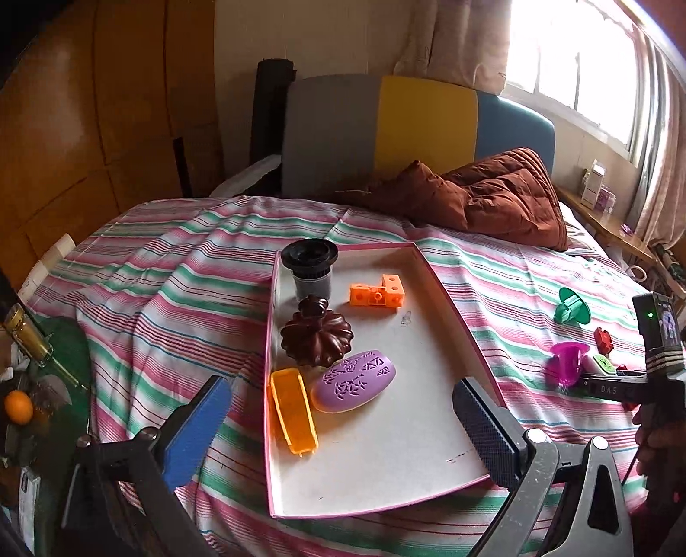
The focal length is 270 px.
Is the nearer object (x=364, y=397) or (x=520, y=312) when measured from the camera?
(x=364, y=397)

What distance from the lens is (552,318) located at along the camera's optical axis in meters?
0.299

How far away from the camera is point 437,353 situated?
0.247 meters

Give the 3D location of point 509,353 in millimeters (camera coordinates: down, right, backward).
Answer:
(81, 187, -247)

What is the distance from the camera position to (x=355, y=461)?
0.166 metres

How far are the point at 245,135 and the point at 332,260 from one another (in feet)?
4.316

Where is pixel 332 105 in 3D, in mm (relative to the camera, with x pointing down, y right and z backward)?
(-671, -37, -868)

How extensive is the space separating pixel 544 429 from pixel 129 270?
626 mm

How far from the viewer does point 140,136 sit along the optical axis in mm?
703

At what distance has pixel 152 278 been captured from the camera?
1.143 feet

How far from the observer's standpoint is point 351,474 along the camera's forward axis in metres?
0.157

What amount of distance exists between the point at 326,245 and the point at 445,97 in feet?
2.962

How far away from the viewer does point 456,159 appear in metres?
0.858

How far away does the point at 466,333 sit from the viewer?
9.27 inches

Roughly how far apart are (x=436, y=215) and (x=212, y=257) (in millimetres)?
387

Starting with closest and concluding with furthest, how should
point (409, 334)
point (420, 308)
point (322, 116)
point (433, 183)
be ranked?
point (409, 334)
point (420, 308)
point (433, 183)
point (322, 116)

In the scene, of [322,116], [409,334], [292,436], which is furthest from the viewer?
[322,116]

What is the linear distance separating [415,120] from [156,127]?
102.9 centimetres

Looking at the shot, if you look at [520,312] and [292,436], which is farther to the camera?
[520,312]

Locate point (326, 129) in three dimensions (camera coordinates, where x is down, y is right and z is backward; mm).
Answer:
(-578, -63, -912)

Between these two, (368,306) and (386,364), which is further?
(368,306)

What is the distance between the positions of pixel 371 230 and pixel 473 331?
243 millimetres

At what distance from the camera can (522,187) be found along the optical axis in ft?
1.654
